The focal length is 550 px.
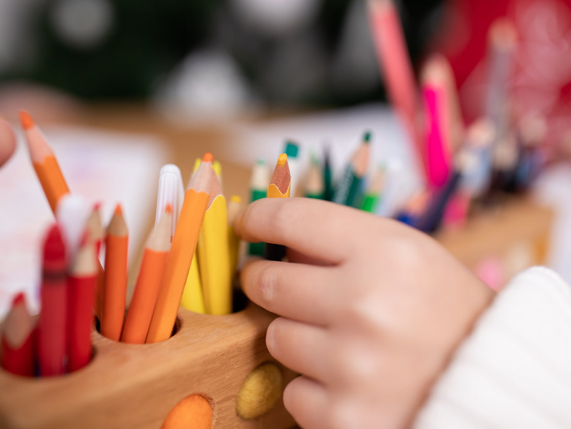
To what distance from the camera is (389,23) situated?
480 mm

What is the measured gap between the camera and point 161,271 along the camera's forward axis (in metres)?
0.21

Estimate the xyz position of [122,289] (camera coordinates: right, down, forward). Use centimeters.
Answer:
(-6, 3, 21)

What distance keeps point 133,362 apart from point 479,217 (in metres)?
0.34

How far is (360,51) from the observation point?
4.45ft

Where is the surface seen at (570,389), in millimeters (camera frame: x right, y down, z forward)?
(109, 67, 211)

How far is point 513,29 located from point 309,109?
435 millimetres

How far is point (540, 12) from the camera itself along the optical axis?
89 cm

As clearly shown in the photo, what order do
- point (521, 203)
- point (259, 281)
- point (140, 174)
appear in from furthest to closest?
point (140, 174)
point (521, 203)
point (259, 281)

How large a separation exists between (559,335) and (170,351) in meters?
0.15

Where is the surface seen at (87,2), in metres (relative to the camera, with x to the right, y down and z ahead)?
(-0.44, -0.46, 1.19)

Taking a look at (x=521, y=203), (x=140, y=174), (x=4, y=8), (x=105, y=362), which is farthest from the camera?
(x=4, y=8)

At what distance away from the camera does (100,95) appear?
4.08 feet

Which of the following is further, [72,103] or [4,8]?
[4,8]

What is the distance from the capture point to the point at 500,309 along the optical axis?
0.71ft

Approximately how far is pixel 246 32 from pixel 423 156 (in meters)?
0.95

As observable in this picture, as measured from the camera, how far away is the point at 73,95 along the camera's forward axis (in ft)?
4.03

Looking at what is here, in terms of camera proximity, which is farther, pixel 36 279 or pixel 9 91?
pixel 9 91

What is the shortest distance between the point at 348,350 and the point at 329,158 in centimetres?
14

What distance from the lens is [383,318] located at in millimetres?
205

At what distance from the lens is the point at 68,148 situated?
2.36ft

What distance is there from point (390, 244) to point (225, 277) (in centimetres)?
8

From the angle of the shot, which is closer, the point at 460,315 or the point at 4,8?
the point at 460,315
